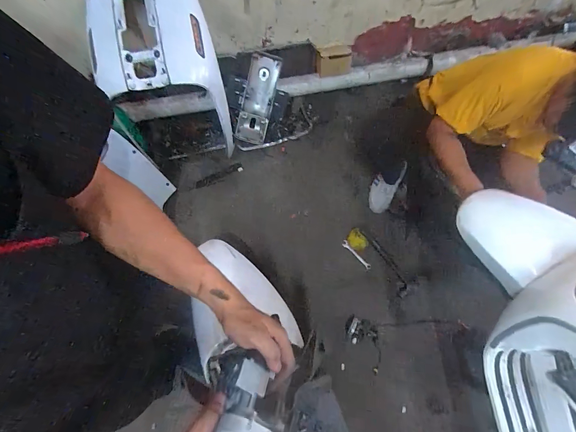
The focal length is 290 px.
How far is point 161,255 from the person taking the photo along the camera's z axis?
380 millimetres

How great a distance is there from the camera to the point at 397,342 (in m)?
1.246

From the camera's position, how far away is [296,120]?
1409mm

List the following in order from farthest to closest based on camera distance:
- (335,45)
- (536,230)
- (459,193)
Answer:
(335,45)
(459,193)
(536,230)

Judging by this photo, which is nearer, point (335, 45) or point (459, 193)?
point (459, 193)

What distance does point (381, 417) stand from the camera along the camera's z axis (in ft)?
3.988

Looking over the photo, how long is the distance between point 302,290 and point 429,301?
541 millimetres

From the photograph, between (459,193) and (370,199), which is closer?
(459,193)

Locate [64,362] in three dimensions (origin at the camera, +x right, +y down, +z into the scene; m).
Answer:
(-0.523, 0.342, 0.688)

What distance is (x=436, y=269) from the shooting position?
47.01 inches

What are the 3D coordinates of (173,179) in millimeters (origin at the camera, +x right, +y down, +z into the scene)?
(-548, -173, 1405)

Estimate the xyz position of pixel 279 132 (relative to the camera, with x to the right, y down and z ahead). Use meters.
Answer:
(-0.043, -0.400, 1.404)

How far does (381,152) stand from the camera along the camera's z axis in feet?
4.350

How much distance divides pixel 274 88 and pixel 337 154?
0.417 m

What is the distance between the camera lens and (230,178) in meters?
1.421

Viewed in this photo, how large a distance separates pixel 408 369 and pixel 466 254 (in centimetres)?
52.9

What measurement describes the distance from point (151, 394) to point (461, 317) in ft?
3.603

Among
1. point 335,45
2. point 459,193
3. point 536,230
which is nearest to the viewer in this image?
point 536,230

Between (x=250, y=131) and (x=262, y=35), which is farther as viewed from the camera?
(x=250, y=131)

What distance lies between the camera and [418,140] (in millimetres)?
1200

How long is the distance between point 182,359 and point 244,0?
1.213m

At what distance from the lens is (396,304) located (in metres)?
1.255

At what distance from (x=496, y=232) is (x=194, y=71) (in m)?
1.047
